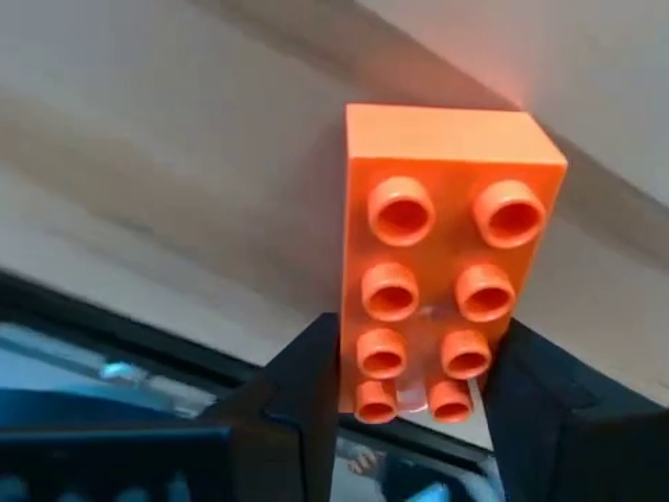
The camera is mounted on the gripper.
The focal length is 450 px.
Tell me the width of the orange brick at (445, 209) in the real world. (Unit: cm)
3.1 centimeters
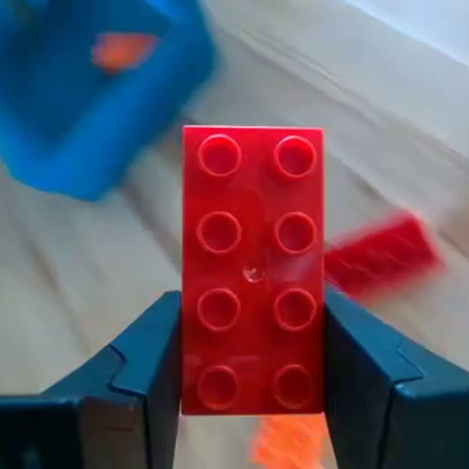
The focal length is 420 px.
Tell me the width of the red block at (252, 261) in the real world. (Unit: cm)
3.1 centimeters
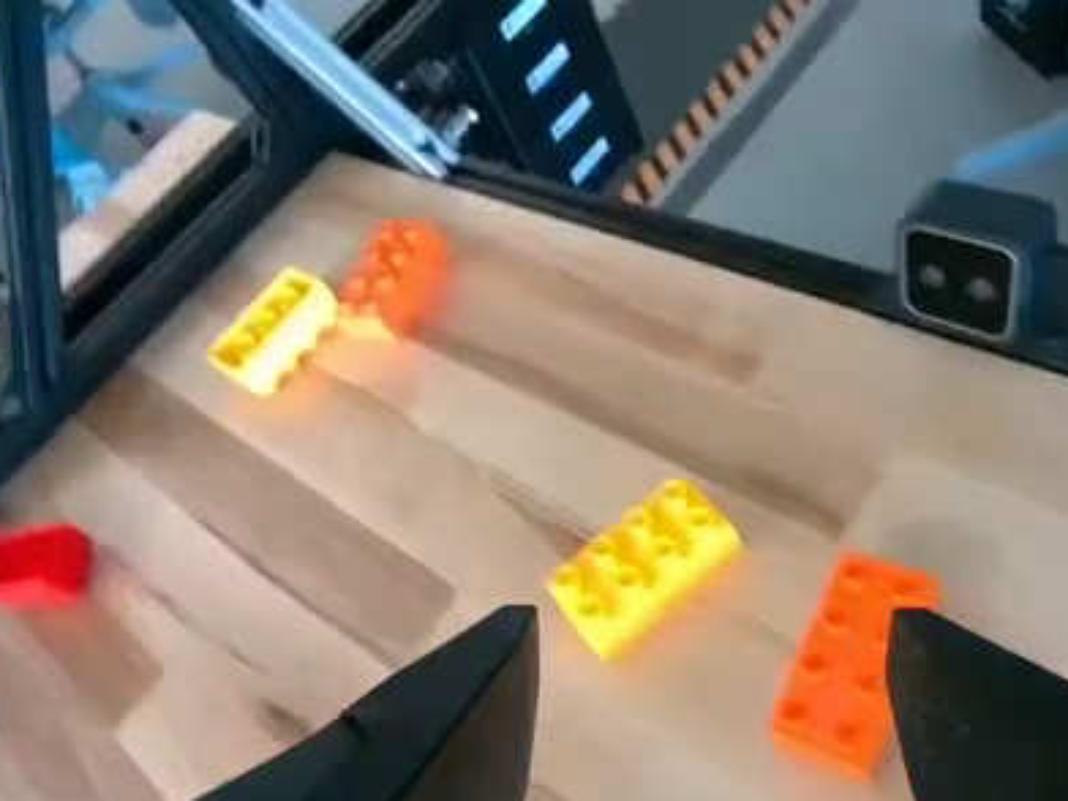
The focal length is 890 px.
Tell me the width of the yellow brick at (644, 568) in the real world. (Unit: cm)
3.6 centimeters
